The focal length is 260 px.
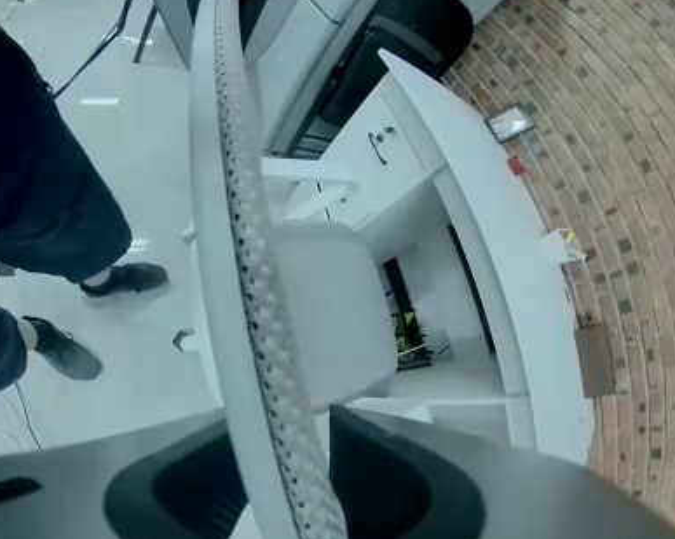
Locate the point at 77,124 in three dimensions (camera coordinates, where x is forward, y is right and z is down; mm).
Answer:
(702, -1048, -633)

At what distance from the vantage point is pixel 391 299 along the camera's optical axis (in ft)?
4.240

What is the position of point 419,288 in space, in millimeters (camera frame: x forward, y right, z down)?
(1160, 363, 83)

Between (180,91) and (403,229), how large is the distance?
4.144ft

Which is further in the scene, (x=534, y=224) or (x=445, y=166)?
(x=534, y=224)

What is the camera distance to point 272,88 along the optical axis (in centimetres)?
97.4

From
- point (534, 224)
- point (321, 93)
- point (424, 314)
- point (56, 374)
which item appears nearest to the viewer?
point (56, 374)

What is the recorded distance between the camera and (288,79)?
2.867 feet

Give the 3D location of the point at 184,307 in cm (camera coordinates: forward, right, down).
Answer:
(75.1, -49.1, 12.3)

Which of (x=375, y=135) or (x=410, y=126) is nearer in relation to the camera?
(x=410, y=126)

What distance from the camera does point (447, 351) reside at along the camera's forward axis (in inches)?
40.74

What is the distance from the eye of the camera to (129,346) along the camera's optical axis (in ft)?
2.012

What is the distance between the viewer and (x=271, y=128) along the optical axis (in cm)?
103.6

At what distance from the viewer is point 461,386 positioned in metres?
0.635

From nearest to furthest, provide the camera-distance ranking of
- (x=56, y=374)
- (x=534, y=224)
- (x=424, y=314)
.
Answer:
(x=56, y=374)
(x=534, y=224)
(x=424, y=314)

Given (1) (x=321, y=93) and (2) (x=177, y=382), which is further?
(1) (x=321, y=93)

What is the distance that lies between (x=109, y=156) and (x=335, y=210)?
91.2 centimetres

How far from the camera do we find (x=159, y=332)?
680mm

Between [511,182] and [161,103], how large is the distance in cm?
146.0

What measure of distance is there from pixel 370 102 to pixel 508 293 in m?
0.603

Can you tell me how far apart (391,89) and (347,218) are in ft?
1.248

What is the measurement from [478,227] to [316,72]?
77.9 cm

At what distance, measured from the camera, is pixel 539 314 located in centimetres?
50.3
